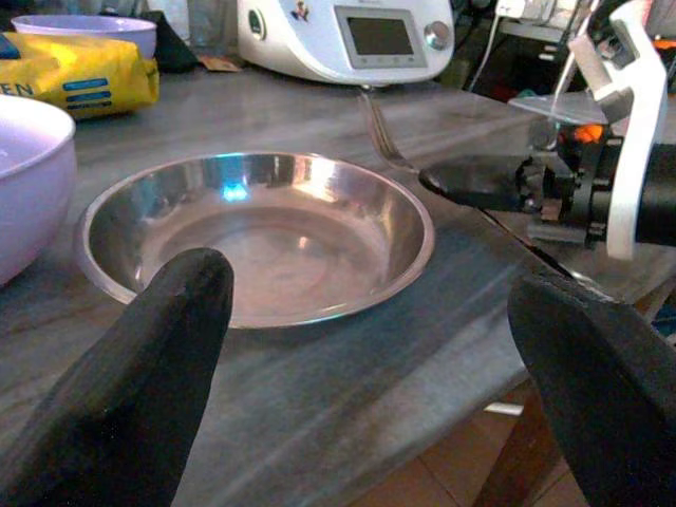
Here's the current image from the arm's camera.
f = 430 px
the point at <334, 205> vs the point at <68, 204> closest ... The point at <68, 204>
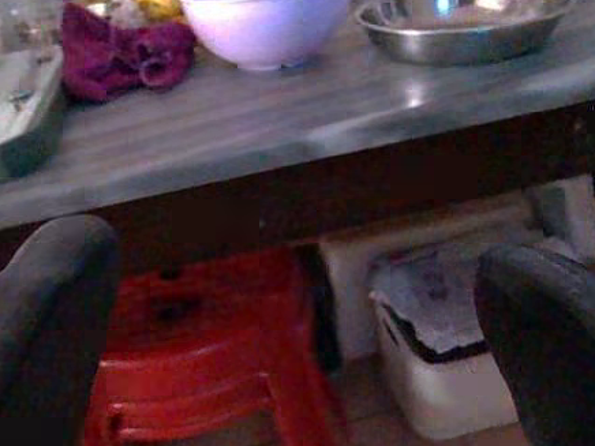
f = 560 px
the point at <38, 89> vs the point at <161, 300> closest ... The point at <38, 89>
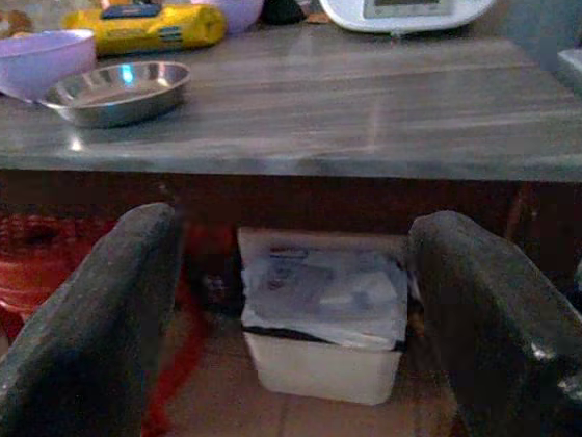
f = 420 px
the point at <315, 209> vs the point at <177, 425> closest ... The point at <315, 209>
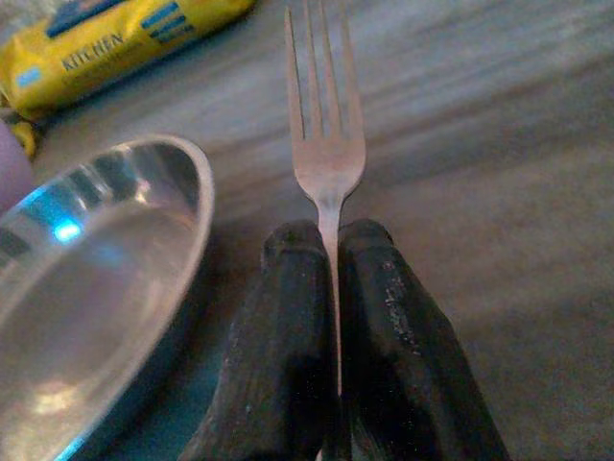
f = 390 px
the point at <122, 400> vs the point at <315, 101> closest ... The point at <122, 400>
